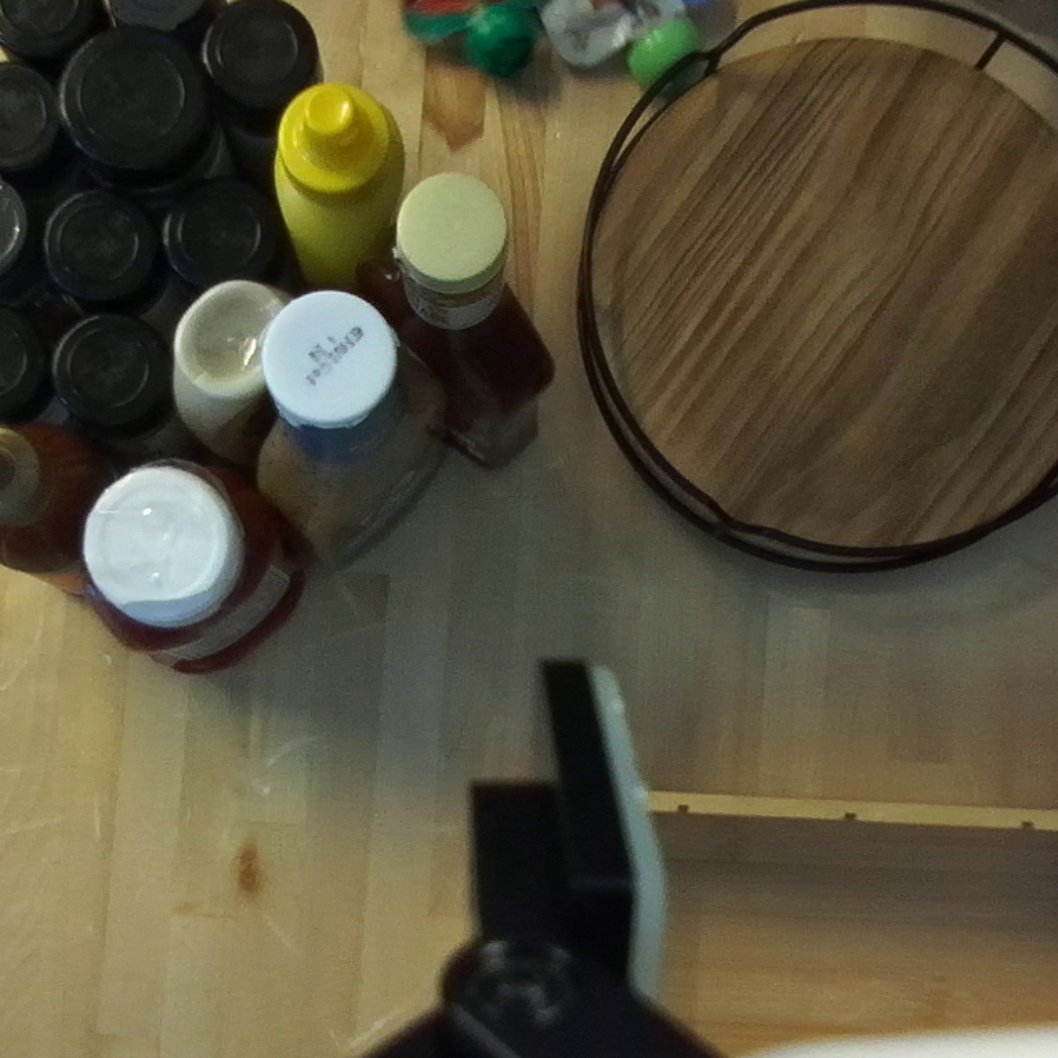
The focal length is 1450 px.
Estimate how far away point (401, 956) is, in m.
0.635
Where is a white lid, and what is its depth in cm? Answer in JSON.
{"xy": [160, 532], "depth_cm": 49.3}
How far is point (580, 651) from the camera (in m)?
0.642
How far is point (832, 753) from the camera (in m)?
0.639
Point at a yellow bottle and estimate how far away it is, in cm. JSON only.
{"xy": [336, 134], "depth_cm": 50.0}
